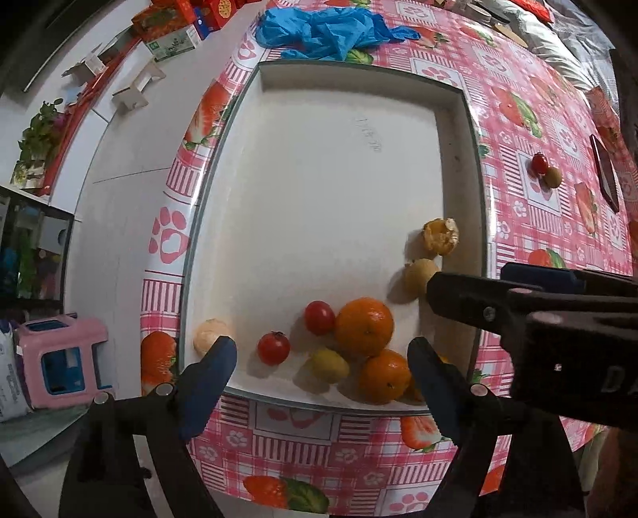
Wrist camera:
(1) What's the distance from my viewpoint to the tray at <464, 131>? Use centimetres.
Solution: 17.6 cm
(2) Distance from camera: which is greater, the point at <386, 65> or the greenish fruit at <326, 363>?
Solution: The point at <386, 65>
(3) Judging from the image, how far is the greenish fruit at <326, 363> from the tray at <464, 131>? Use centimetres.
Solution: 23.5 cm
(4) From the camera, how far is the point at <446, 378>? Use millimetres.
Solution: 78 mm
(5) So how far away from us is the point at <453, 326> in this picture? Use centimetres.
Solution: 17.6 cm
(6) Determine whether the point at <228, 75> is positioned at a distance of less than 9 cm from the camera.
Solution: No
